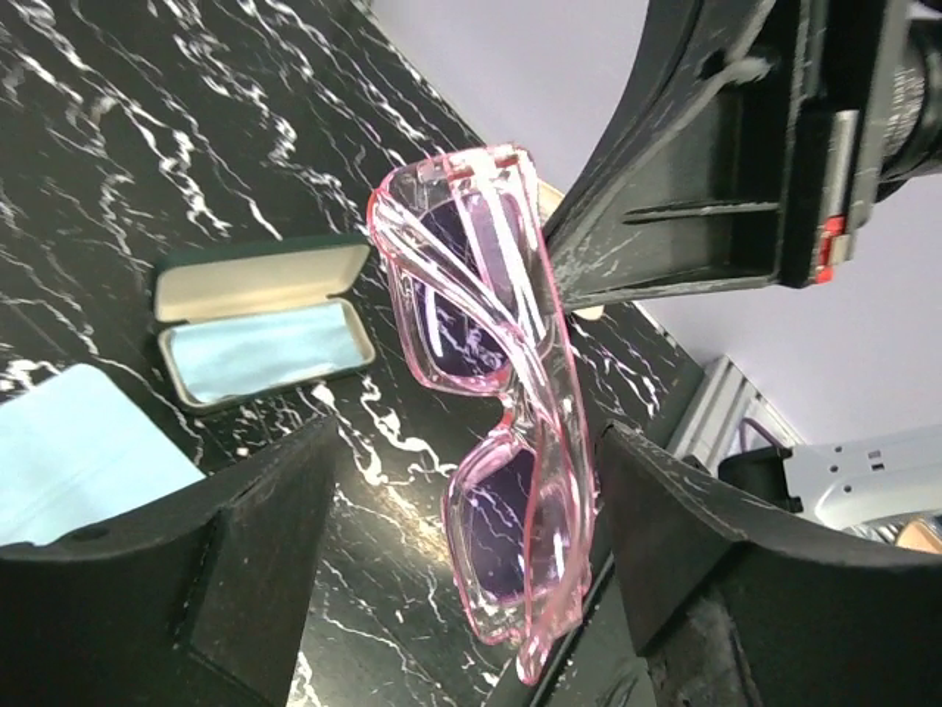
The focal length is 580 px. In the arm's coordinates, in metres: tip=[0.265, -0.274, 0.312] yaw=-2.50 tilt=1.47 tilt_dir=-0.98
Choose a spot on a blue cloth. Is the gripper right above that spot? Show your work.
Blue cloth: pixel (74, 455)
Spot straight below the gripper: (240, 614)
Gap right in the picture ≈ -0.121 m
Gap up in the picture ≈ 0.082 m
Picture right, in the arm's axes = (cos(yaw), sin(yaw)) = (cos(-2.50), sin(-2.50)) = (-0.801, -0.598)
Picture up, in the arm's axes = (-sin(yaw), cos(yaw)) = (0.598, -0.801)
Move = gap right * picture right + gap up * picture up = -0.121 * (-0.801, -0.598) + 0.082 * (0.598, -0.801) = (0.146, 0.007) m
Goal = tip + move = (0.265, -0.274) + (0.146, 0.007) = (0.411, -0.267) m
Length of the move = sqrt(0.146^2 + 0.007^2) = 0.146 m
Lined up (within 0.02 m)? 0.146 >= 0.02, so no
